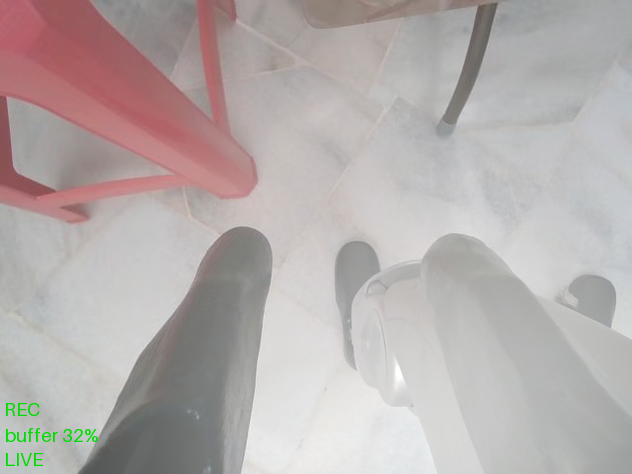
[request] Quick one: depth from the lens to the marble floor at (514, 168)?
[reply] 0.623 m
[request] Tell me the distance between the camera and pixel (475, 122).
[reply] 0.626 m
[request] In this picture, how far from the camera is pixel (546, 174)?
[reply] 0.620 m
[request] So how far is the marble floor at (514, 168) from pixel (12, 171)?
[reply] 0.744 m
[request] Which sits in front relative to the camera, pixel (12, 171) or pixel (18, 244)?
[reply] pixel (12, 171)
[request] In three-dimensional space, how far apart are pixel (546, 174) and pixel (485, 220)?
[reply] 0.121 m
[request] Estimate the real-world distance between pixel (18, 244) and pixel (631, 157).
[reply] 1.007 m
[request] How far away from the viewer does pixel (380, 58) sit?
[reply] 0.636 m
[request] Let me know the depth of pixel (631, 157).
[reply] 0.611 m
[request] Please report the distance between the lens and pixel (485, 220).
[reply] 0.625 m
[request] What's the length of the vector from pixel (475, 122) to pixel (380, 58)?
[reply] 0.183 m
